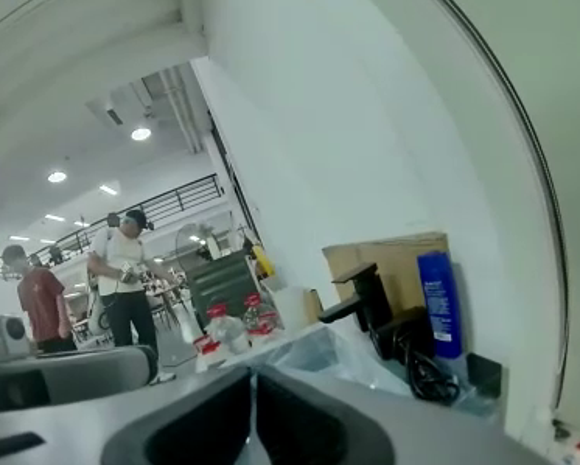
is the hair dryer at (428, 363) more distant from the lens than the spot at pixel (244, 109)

no

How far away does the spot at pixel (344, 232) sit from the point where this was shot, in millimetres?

733 mm

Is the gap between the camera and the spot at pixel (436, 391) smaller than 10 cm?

no

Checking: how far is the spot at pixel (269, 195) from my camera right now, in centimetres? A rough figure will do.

151 cm

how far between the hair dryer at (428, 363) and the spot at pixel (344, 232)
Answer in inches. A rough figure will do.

19 in

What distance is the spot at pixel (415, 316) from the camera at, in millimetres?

397 mm

